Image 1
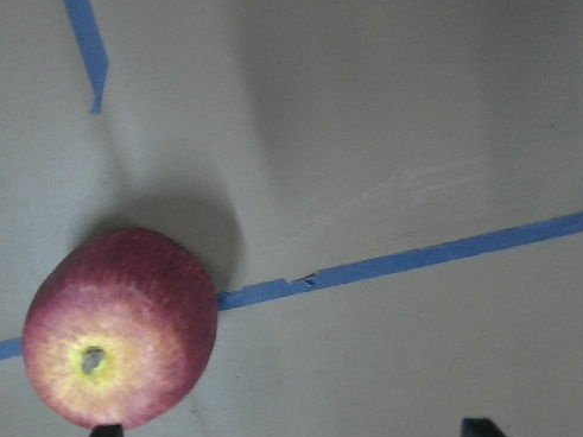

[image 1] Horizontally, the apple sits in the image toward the left.
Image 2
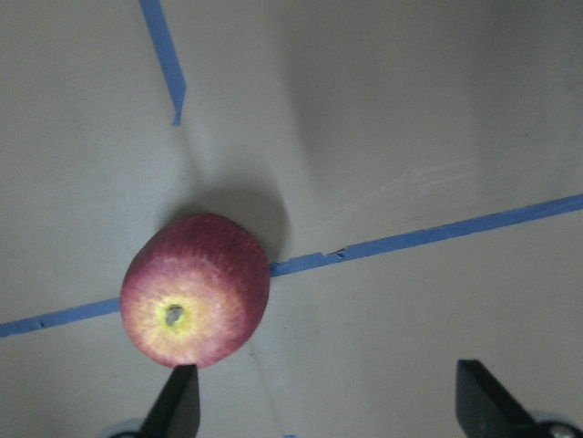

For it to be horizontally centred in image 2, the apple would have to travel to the right.
